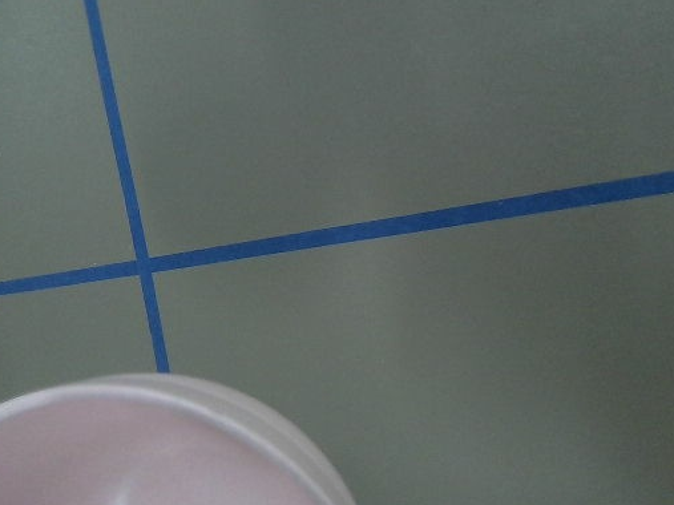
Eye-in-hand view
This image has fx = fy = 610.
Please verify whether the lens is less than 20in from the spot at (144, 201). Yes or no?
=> Yes.
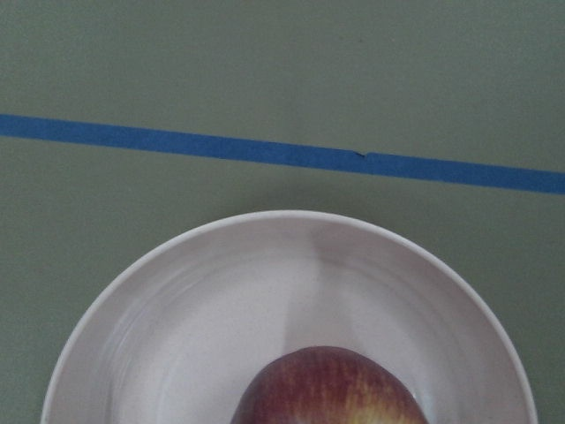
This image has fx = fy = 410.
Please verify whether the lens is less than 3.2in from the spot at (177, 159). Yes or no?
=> No.
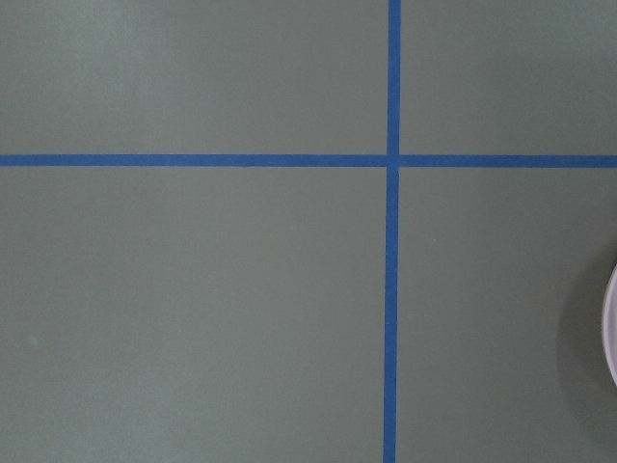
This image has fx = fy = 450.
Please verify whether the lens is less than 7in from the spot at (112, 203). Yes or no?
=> No.
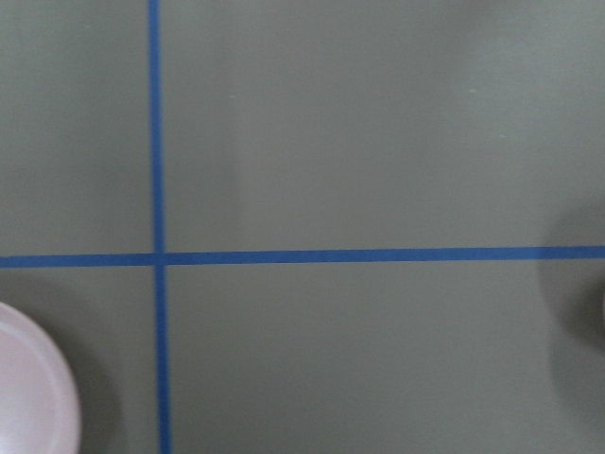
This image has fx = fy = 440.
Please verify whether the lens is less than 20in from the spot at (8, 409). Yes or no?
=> Yes.
